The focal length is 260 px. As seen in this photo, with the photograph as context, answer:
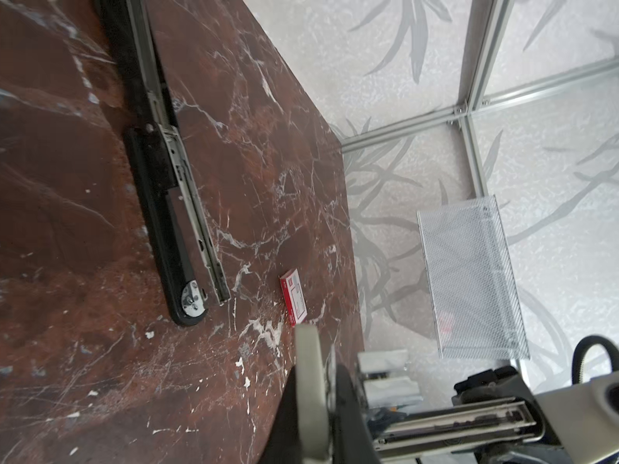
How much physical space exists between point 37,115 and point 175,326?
0.155 meters

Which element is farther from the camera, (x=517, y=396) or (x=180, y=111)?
(x=180, y=111)

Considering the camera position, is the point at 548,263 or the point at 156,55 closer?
the point at 156,55

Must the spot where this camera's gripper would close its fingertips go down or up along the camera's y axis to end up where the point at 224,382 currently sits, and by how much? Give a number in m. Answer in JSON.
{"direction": "down", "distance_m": 0.084}

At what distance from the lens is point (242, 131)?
34.3 cm

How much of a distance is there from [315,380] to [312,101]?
2.289 ft

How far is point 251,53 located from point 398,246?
601 mm

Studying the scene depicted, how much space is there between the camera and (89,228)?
17.3cm

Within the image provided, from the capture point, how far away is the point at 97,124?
0.186m

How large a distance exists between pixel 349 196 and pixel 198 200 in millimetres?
687

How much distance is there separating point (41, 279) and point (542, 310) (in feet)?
2.863

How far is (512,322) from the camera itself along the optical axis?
558 mm

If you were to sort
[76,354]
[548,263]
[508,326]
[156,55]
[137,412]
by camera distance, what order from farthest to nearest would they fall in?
[548,263] > [508,326] > [156,55] > [137,412] > [76,354]

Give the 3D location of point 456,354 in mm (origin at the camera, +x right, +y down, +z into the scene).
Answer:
(351, 274, 606)

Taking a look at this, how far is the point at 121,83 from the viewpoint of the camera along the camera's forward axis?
0.673 ft

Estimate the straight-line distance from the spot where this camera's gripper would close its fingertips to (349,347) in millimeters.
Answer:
556

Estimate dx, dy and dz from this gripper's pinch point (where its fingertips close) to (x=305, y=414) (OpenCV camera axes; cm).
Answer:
(-0.5, -0.8, -2.9)

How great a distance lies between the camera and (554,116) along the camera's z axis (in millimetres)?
649

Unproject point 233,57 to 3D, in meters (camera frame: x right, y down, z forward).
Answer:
(-0.099, -0.215, 0.347)

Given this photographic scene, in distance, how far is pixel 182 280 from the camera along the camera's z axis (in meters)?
0.218

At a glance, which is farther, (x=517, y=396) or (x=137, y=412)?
(x=517, y=396)

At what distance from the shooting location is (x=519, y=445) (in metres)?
0.173

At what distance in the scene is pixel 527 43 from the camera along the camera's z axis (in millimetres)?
538

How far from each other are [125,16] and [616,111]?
979mm

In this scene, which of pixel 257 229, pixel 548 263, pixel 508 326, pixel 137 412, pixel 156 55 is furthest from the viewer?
pixel 548 263

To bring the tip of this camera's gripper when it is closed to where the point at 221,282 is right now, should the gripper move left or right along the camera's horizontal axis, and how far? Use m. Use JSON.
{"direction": "left", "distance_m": 0.076}

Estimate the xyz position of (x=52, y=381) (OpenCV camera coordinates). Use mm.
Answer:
(-138, 75, 147)
